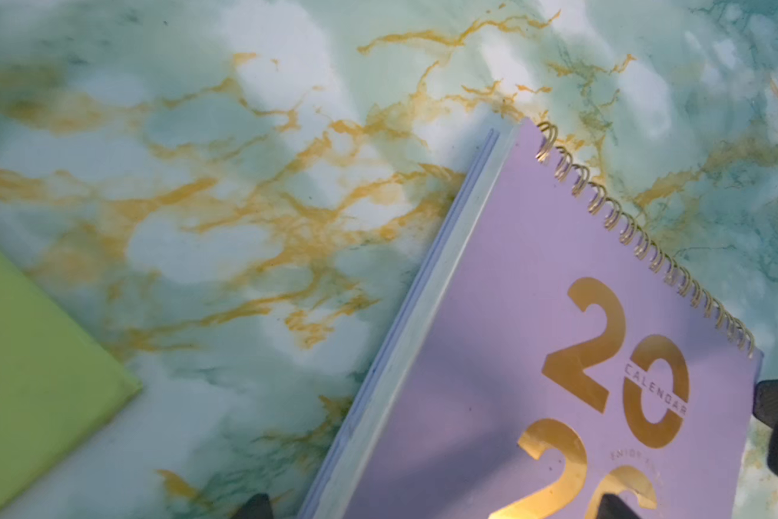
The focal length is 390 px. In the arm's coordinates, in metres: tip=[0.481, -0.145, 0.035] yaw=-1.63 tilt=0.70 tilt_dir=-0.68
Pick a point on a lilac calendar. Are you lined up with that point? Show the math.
Lilac calendar: pixel (483, 449)
Spot straight below the gripper: (414, 504)
Gap right in the image ≈ 0.020 m
Gap up in the image ≈ 0.010 m
Image right, in the arm's axes = (cos(yaw), sin(yaw)) = (cos(-1.63), sin(-1.63)) = (-0.059, -0.998)
Image up, in the arm's axes = (-sin(yaw), cos(yaw)) = (0.998, -0.059)
Move = gap right · image right + gap up · image up = 0.020 · (-0.059, -0.998) + 0.010 · (0.998, -0.059) = (0.009, -0.021) m
New position = tip + move = (0.481, -0.145) + (0.009, -0.021) = (0.490, -0.166) m
Length of the move = √(0.009² + (-0.021)²) = 0.023 m
Lined up (within 0.02 m)? 0.023 ≥ 0.02, so no
